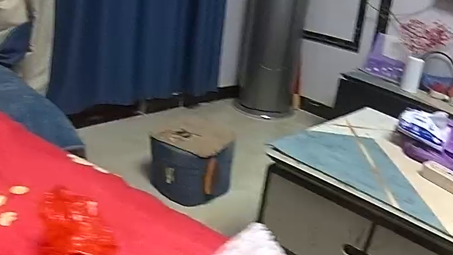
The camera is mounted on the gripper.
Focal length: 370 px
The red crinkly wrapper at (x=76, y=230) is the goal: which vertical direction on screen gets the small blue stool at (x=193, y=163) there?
Down.
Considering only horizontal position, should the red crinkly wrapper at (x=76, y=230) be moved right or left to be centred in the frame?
Right.
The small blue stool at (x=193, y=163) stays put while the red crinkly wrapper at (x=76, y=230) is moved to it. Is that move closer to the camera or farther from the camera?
Farther.
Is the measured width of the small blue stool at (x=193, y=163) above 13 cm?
Yes.
